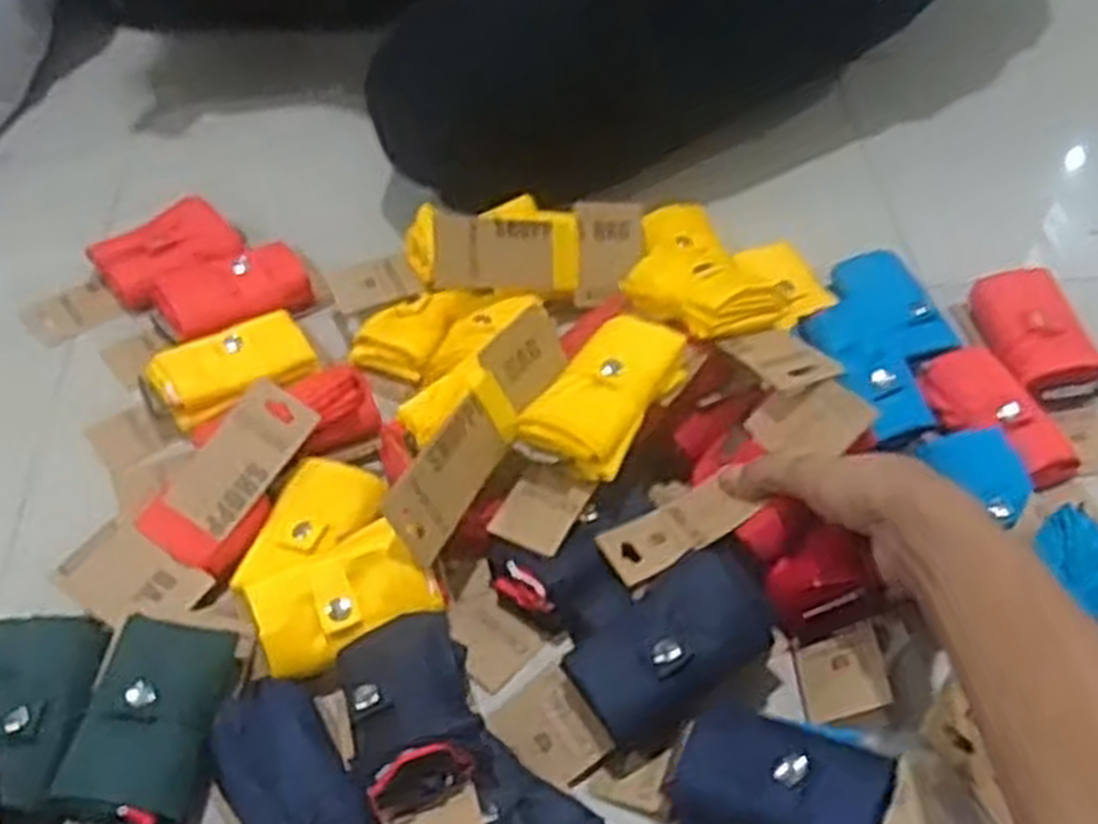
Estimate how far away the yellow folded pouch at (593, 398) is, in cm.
59.5
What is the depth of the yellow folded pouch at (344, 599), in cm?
55.3
